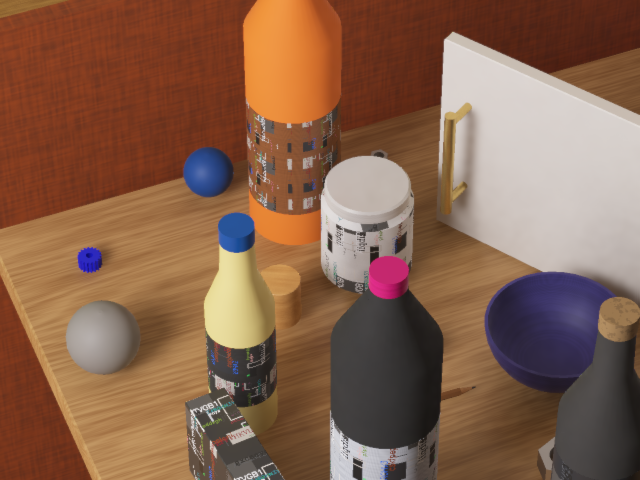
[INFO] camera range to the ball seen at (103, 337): 202 cm
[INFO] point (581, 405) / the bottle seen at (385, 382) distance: 15 cm
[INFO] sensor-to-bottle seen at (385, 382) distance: 175 cm
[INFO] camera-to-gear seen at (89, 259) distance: 215 cm
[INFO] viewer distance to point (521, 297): 209 cm
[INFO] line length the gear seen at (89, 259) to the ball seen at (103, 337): 15 cm
